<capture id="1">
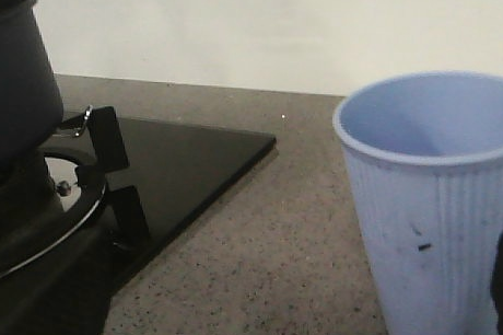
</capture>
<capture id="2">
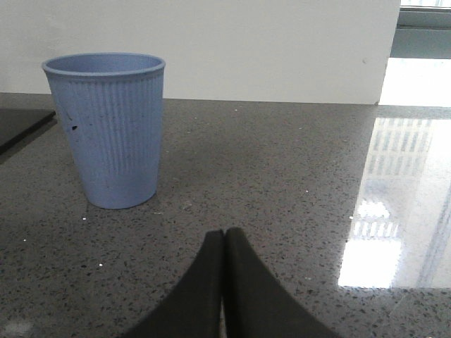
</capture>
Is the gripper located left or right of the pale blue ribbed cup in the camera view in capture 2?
right
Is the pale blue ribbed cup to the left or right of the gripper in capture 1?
right
